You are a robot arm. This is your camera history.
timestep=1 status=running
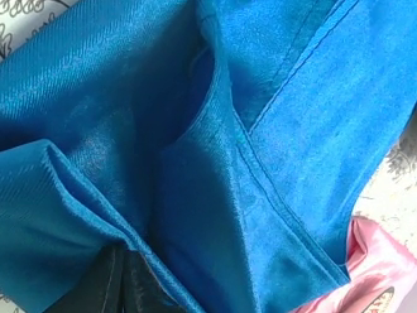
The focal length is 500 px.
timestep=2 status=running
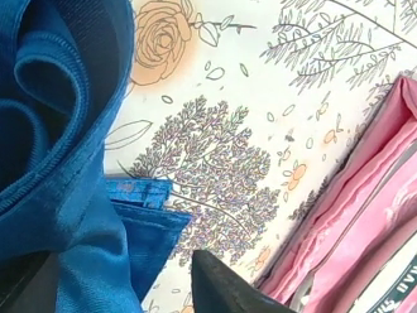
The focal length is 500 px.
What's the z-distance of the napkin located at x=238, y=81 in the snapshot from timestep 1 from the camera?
6.3 inches
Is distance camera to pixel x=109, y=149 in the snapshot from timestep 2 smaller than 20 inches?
yes
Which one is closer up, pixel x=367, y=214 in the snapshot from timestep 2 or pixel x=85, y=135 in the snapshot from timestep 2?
pixel x=85, y=135 in the snapshot from timestep 2
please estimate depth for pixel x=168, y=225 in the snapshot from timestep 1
6.2 inches
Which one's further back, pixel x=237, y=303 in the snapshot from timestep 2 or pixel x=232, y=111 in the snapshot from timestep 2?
pixel x=232, y=111 in the snapshot from timestep 2
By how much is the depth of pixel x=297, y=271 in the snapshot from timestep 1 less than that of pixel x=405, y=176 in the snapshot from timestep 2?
4.4 inches
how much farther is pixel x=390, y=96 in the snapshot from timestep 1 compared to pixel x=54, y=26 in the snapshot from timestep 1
6.9 inches
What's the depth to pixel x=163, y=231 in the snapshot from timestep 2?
7.5 inches
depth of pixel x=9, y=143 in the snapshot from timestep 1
4.1 inches
